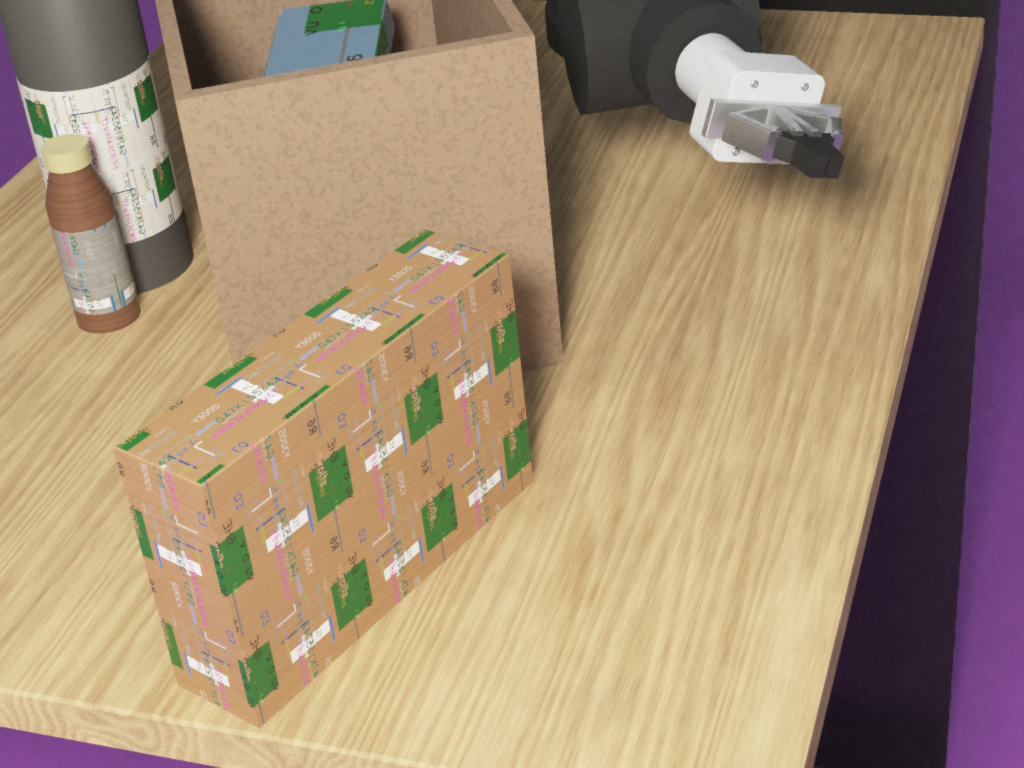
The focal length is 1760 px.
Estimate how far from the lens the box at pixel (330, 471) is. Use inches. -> 33.3
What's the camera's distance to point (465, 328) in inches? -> 35.6
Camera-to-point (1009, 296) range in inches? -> 112.0
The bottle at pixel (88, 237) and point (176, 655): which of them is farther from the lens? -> bottle at pixel (88, 237)
